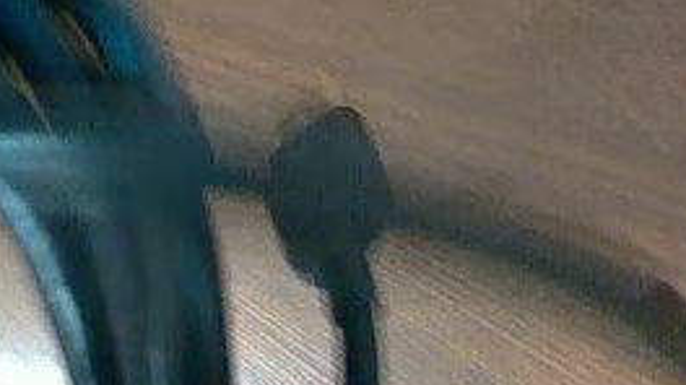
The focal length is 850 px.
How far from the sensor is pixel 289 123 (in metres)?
0.343

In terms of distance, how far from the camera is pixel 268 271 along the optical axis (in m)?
0.326

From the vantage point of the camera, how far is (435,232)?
0.960ft

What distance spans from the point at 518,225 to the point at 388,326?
0.053m

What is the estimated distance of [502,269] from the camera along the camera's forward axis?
276 millimetres

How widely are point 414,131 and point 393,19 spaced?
1.89 inches

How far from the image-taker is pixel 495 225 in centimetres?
28.2

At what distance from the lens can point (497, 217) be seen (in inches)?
11.16

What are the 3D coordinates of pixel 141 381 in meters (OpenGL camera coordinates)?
(-0.017, -0.016, -0.070)

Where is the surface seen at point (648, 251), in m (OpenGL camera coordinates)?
(0.083, -0.017, -0.256)

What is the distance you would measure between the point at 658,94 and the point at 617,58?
0.018 m

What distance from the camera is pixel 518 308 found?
270mm

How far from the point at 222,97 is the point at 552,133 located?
147mm

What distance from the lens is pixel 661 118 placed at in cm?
26.6

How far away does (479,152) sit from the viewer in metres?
0.294

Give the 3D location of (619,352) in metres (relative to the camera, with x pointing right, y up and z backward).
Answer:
(0.075, -0.045, -0.250)
